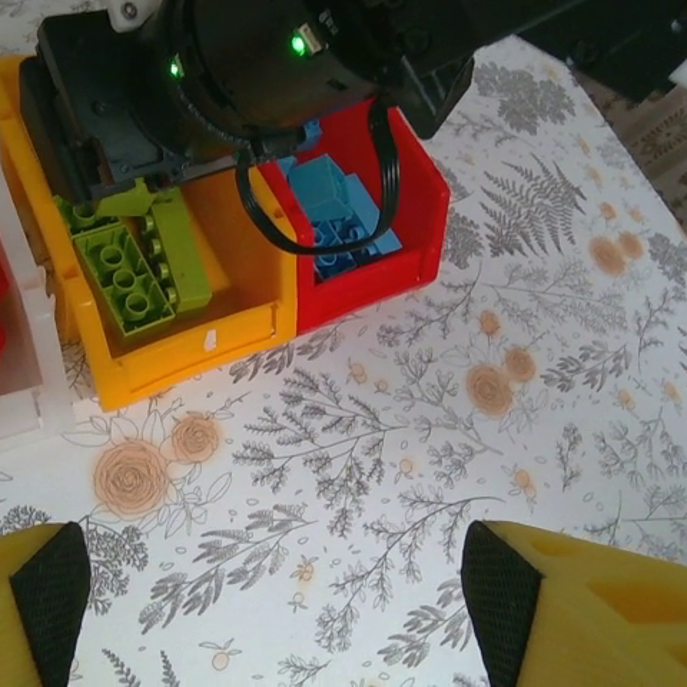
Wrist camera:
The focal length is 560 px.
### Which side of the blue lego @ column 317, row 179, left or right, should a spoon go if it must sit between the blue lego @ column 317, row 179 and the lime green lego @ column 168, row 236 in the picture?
left

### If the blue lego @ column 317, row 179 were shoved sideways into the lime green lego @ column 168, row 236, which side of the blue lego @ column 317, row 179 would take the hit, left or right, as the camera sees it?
left

